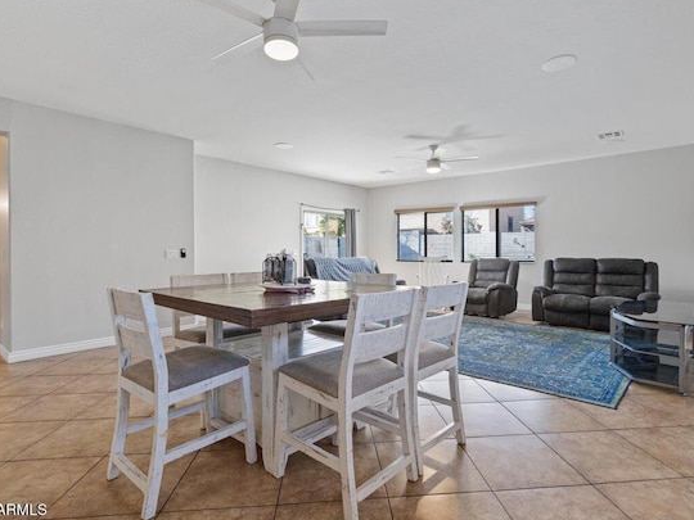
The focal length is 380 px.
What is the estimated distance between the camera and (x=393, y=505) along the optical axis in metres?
1.59

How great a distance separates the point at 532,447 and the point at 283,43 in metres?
2.53

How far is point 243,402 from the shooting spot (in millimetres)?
1904

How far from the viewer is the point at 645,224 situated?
539cm

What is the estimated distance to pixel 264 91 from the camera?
136 inches

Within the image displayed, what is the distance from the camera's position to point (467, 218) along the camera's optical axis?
23.8ft

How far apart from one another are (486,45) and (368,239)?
6260mm

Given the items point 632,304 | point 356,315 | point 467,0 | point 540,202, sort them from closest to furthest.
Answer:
1. point 356,315
2. point 467,0
3. point 632,304
4. point 540,202

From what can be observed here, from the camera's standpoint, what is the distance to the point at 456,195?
24.0 ft

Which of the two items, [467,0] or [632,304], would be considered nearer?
[467,0]

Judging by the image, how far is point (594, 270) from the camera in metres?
5.29

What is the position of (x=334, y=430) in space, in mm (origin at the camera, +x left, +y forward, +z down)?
(58, 1969, 875)

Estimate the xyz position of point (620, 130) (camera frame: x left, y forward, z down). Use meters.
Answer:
(-3.26, 4.42, -1.55)

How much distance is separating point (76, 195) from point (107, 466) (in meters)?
3.18

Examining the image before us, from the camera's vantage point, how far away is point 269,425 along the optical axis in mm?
1859

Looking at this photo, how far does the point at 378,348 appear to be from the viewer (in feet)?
5.07

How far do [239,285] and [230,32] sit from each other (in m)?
1.66

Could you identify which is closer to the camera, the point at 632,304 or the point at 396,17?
the point at 396,17

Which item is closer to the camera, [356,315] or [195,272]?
[356,315]

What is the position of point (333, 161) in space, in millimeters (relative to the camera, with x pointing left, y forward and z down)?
(200, 6095, -1567)

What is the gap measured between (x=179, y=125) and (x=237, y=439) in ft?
11.8

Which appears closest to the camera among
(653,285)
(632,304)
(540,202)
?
(632,304)

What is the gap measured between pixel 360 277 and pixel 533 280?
4.91 metres
